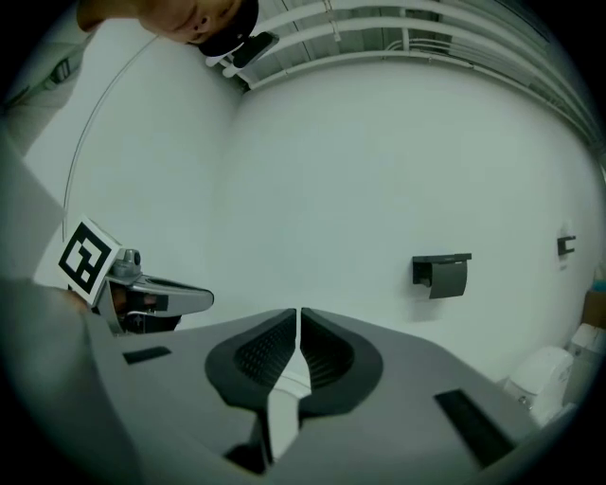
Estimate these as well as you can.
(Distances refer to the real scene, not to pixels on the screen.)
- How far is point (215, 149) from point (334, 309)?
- 123 cm
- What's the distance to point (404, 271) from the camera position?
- 44 cm
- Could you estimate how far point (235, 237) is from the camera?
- 71 cm
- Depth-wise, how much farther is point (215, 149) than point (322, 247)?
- 28 cm
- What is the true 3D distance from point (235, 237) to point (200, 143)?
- 69 cm
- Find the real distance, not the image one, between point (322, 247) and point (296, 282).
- 18 cm
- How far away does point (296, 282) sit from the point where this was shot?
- 57 cm
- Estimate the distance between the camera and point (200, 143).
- 71 cm
